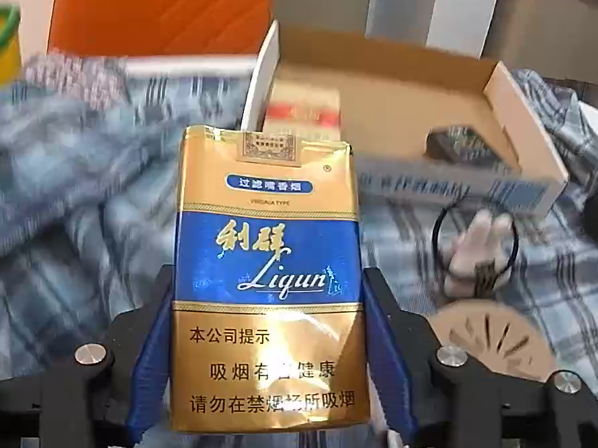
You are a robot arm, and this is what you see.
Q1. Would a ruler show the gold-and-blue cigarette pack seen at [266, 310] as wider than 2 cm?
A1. yes

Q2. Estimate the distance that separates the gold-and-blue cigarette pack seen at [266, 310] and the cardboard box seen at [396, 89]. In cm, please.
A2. 32.7 cm

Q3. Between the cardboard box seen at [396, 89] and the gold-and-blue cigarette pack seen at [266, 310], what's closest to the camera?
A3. the gold-and-blue cigarette pack

